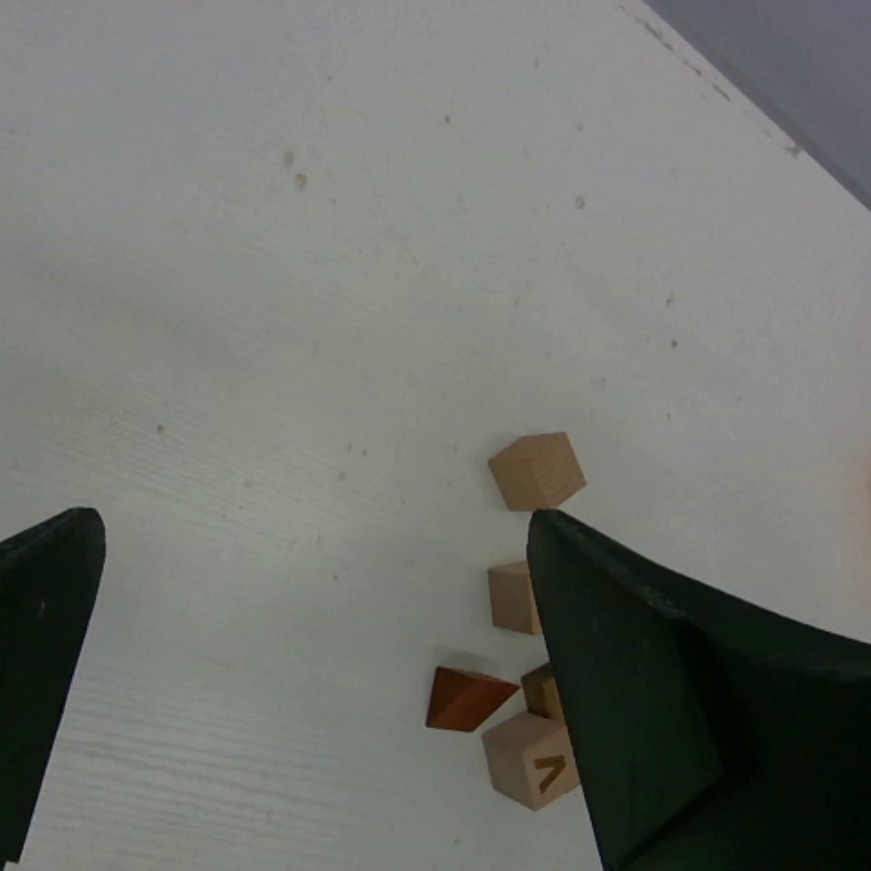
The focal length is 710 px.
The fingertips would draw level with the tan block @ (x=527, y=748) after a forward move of 3 cm.
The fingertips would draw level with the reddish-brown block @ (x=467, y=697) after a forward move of 5 cm.
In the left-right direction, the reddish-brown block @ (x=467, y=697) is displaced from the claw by 6 cm right.
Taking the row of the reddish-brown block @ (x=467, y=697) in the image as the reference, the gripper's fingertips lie above it.
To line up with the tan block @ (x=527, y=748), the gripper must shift right.
